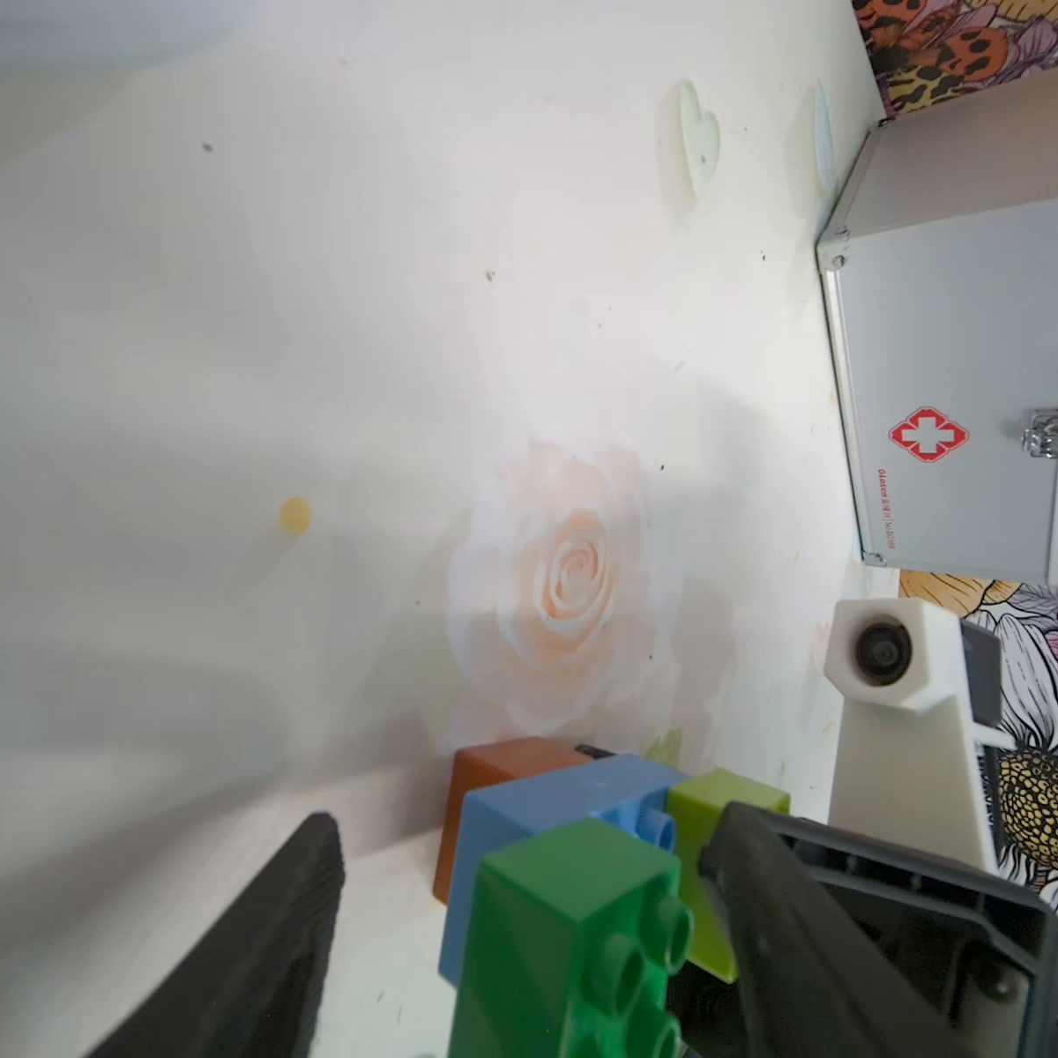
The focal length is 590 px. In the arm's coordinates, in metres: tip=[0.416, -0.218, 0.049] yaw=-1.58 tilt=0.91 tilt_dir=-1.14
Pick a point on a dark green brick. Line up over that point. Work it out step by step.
Dark green brick: at (570, 915)
Spot straight below the gripper: (380, 754)
Offset right in the picture ≈ -0.009 m (measured parallel to the ground, though from here the point appears right of the landing spot)
Offset up in the picture ≈ 0.002 m
Picture right, in the arm's axes = (cos(yaw), sin(yaw)) = (cos(-1.58), sin(-1.58)) = (-0.009, -1.000)
Picture up, in the arm's axes = (-sin(yaw), cos(yaw)) = (1.000, -0.009)
Move = offset right × picture right + offset up × picture up = -0.009 × (-0.009, -1.000) + 0.002 × (1.000, -0.009) = (0.002, 0.009) m
New position = tip + move = (0.416, -0.218) + (0.002, 0.009) = (0.418, -0.209) m
Distance to move = √(0.002² + 0.009²) = 0.009 m
Lined up already (within 0.02 m)? 0.009 < 0.02, so yes
